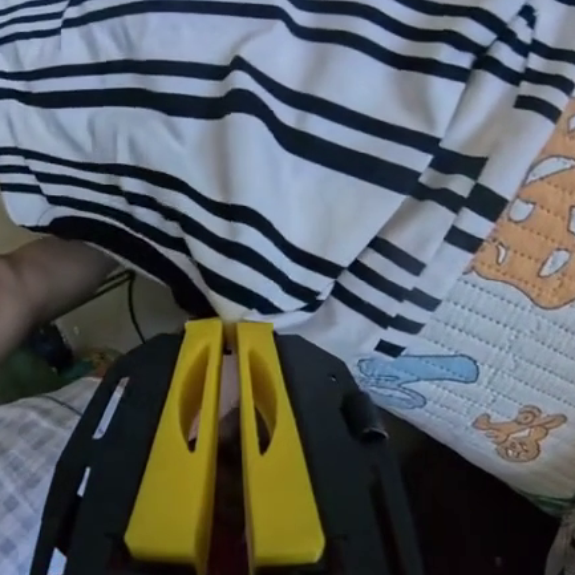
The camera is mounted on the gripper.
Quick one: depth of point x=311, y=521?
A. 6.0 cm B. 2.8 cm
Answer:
A.
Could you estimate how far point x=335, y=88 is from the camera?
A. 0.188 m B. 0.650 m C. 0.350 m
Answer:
A.
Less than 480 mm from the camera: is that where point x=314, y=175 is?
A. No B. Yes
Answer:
B.
